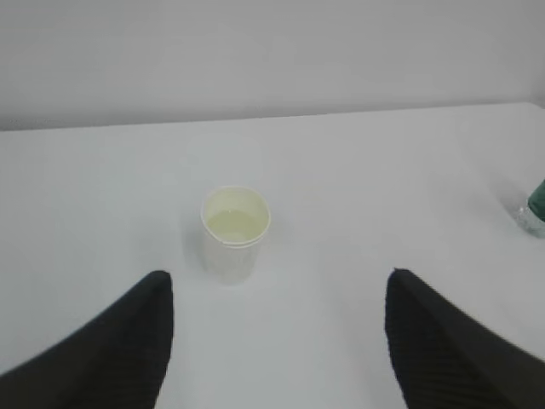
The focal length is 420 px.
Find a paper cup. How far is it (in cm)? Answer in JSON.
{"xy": [235, 213], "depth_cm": 45.4}
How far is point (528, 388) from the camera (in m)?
0.07
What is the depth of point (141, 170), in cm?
54.4
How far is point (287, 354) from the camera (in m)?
0.40
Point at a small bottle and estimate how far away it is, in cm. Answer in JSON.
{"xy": [530, 215], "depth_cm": 55.6}
